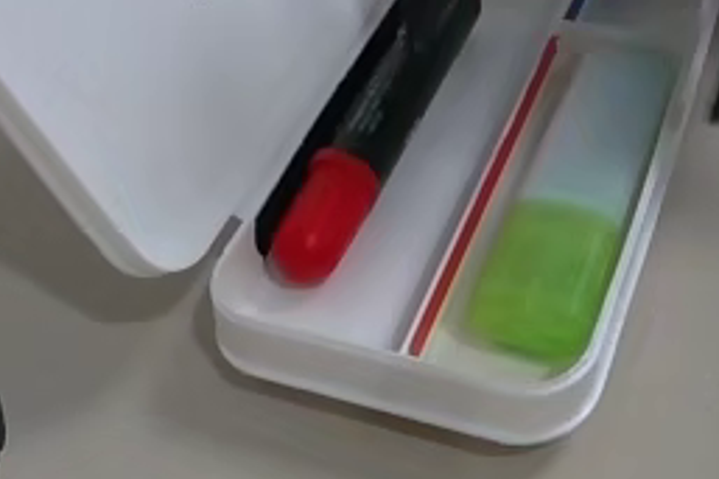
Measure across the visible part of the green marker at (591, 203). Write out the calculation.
Physical size: about 2.6 cm
Edge pixels: (525, 178), (627, 218)
Size in pixels = sqrt((627 - 525)^2 + (218 - 178)^2) = 110 px
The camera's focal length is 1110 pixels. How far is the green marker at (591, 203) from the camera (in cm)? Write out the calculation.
Depth = focal length * physical size / size in pixels = 1110 * 2.6 / 110 = 26.2 cm
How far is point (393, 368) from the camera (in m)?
0.23
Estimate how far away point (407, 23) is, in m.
0.28
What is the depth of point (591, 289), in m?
0.24
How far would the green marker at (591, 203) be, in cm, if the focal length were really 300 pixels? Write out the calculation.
Depth = focal length * physical size / size in pixels = 300 * 2.6 / 110 = 7.1 cm
